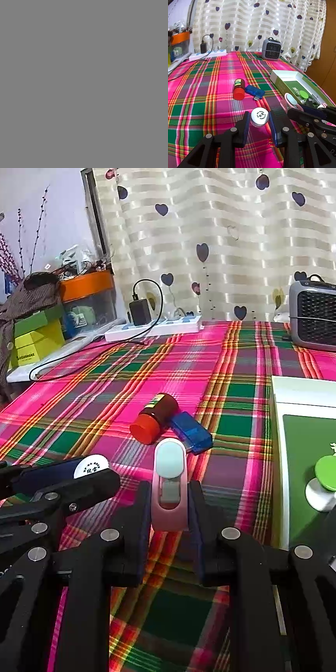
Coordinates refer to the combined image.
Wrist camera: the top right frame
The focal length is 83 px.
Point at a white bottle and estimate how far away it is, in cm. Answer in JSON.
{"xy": [259, 116], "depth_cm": 11.2}
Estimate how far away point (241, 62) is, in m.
0.394
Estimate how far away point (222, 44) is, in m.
0.605
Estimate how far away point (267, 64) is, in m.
0.426
